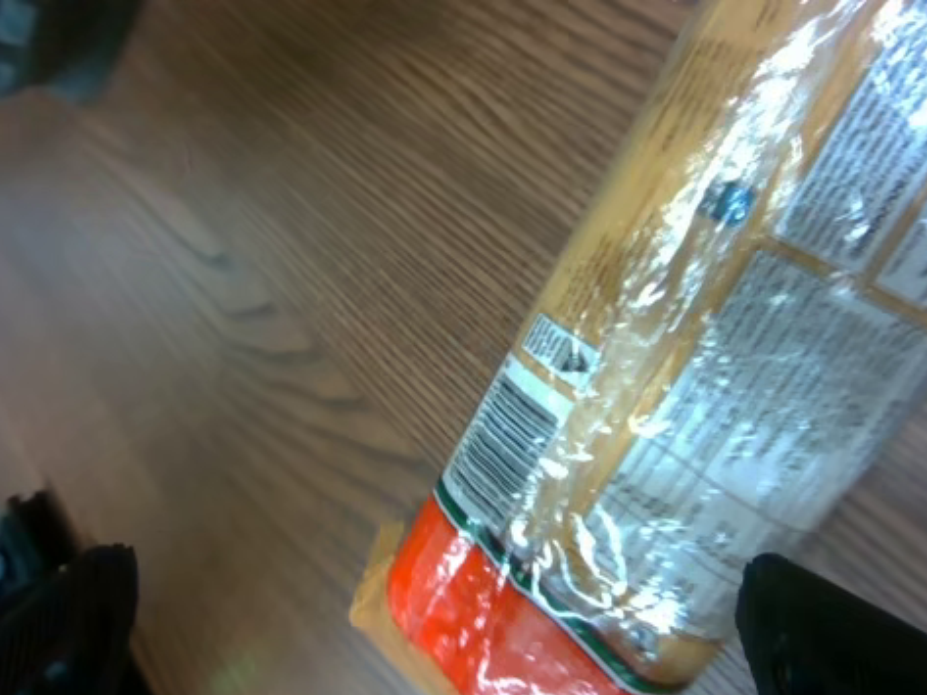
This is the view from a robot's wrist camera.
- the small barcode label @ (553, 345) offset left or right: 0.03 meters right.
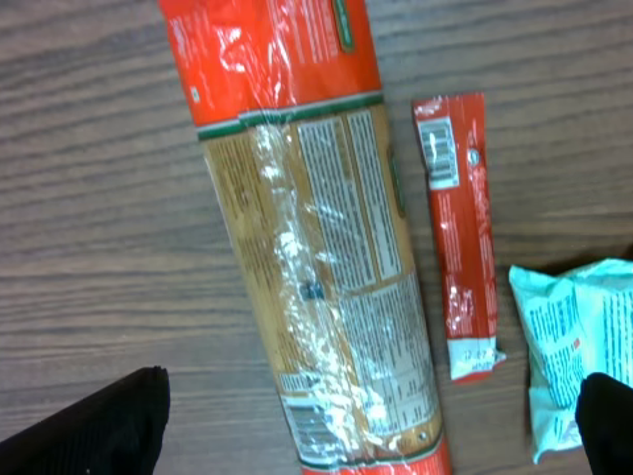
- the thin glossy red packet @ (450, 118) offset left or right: 0.03 meters right.
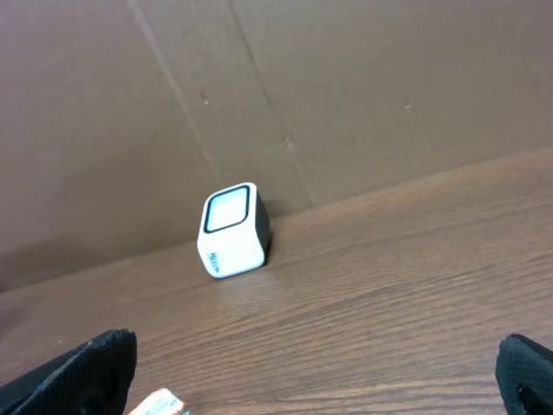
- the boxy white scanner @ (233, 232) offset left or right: 0.12 meters left.
